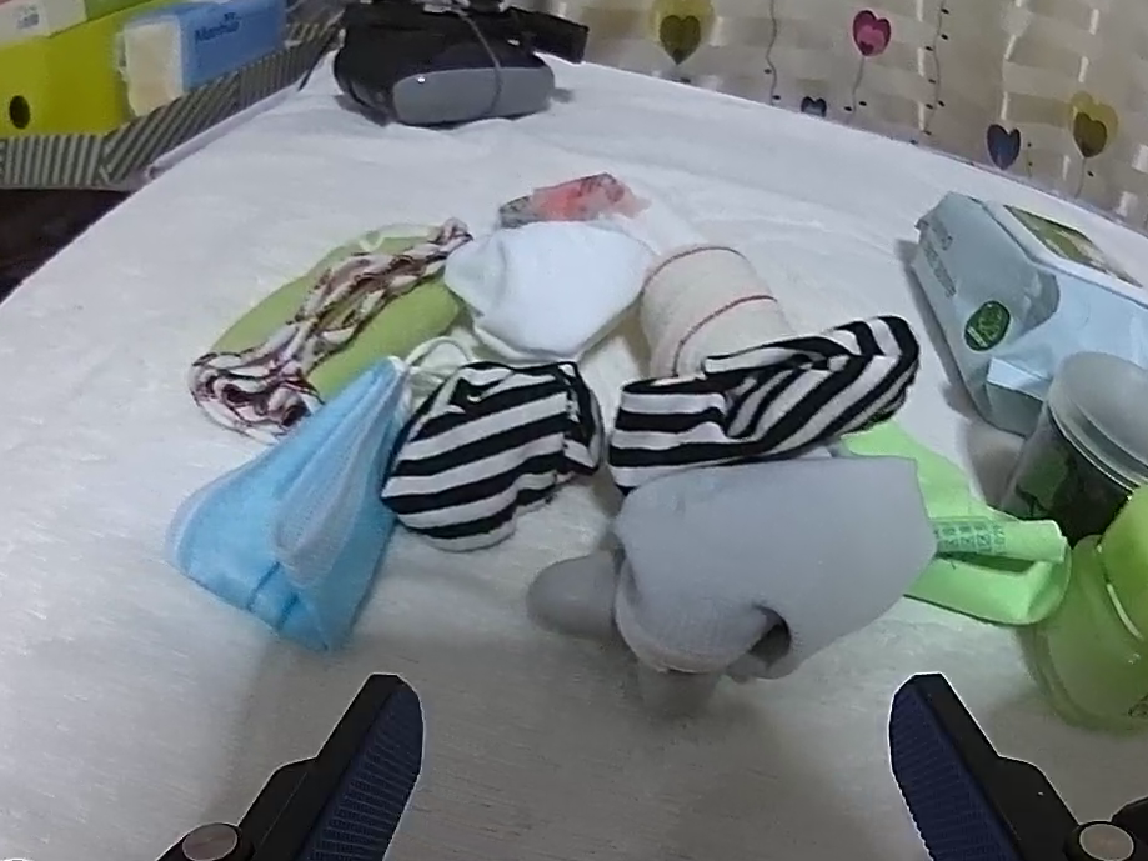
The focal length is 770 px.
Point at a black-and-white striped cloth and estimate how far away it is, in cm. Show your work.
Pixel: (787, 396)
Edges: (610, 442), (919, 365)
Size in the image = √((919 - 610)² + (442 - 365)²) = 318 px
Actual size ≈ 8.3 cm
Depth = focal length · actual size / size in the image = 770 · 8.3 / 318 = 20.1 cm
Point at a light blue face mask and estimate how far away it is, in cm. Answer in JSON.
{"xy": [287, 537], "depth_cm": 16.3}
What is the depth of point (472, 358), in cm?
27.6
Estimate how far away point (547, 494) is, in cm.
22.0
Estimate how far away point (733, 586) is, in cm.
16.0
